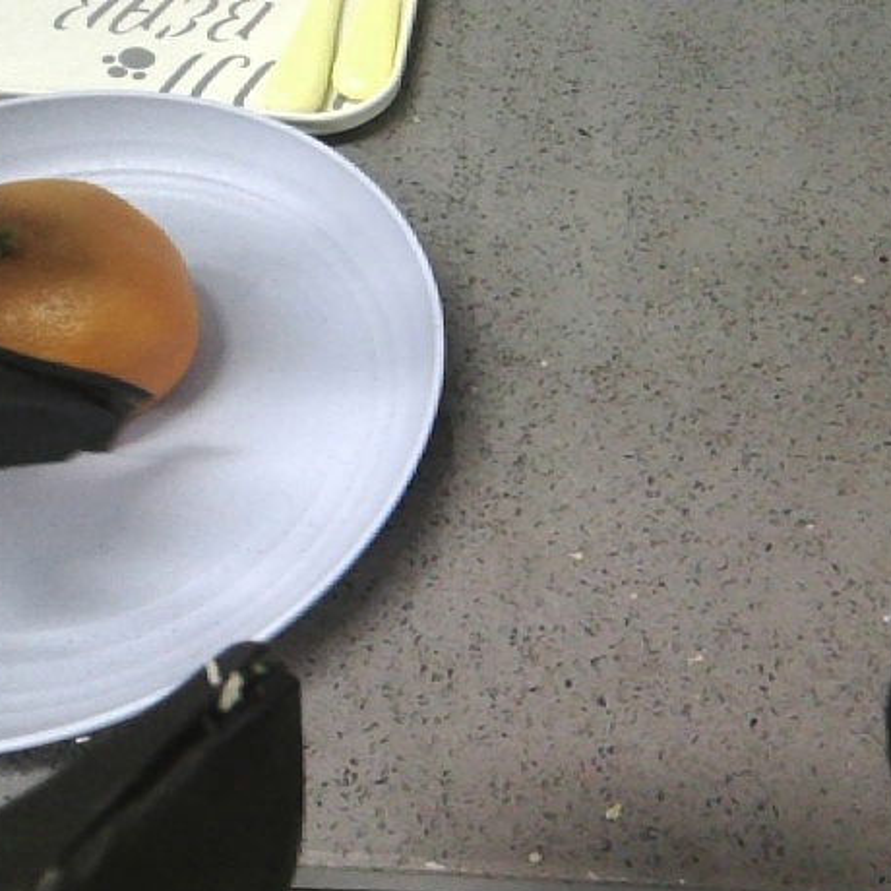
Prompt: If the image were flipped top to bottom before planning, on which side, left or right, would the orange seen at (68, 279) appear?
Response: left

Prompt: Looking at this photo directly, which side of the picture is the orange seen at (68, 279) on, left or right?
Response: left

